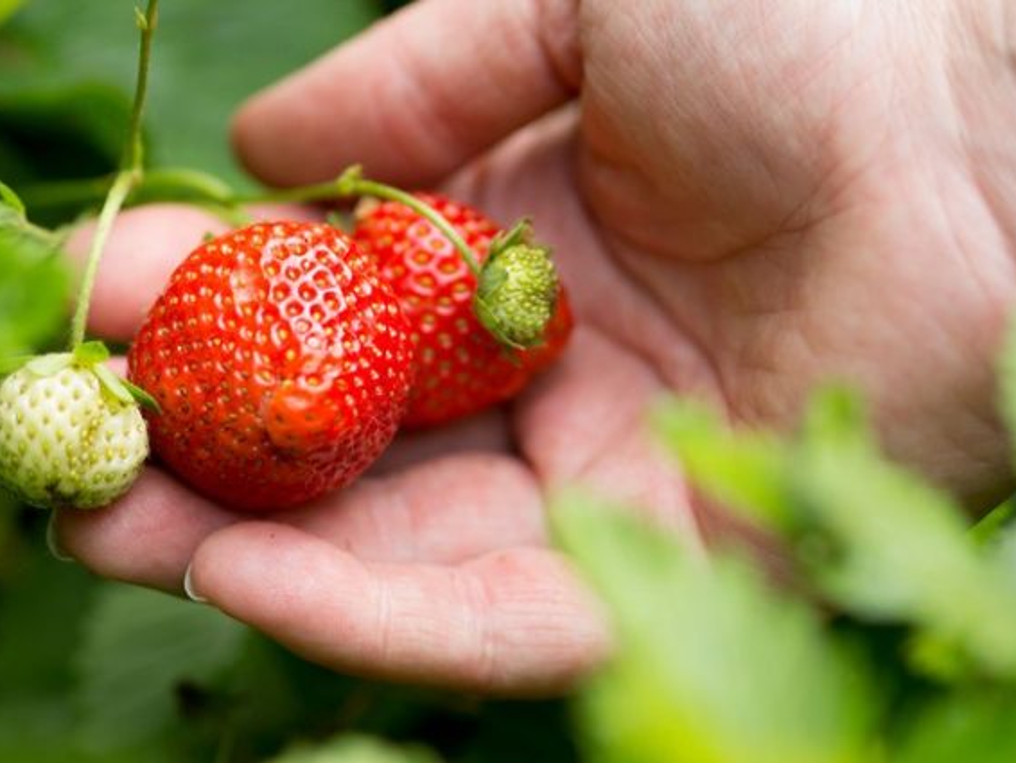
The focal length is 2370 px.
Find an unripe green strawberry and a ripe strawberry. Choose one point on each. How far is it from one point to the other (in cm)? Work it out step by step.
Unripe green strawberry: at (63, 433), depth ≈ 28.8 cm
Ripe strawberry: at (275, 367), depth ≈ 30.0 cm
Offset in the image plane ≈ 2.6 cm
Depth offset = 30.0 - 28.8 = 1.2 cm
Total distance = √(offset in the image plane² + depth offset²) = √(2.6² + 1.2²) = 2.9 cm
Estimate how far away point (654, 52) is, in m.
0.326
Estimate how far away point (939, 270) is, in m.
0.311
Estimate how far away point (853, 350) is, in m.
0.317
